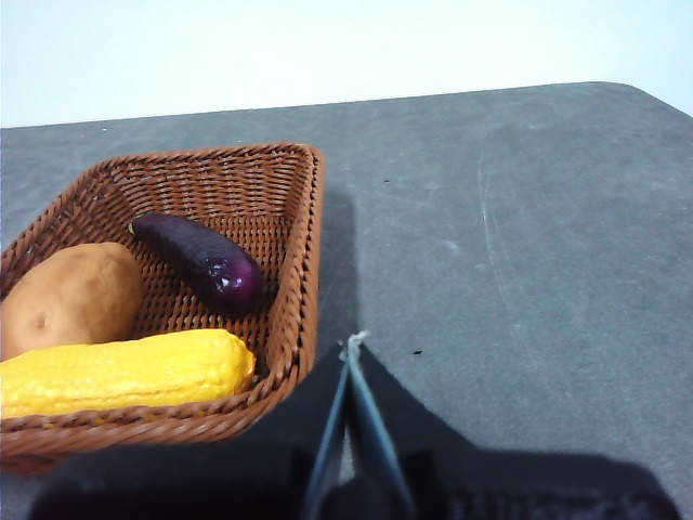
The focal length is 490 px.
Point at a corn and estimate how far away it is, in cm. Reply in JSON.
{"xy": [119, 373], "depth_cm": 21.7}
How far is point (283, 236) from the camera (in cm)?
39.9
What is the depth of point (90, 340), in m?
0.249
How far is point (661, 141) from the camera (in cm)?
52.0
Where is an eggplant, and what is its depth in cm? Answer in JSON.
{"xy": [200, 260], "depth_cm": 30.2}
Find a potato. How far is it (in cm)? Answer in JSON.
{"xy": [70, 299], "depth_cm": 25.0}
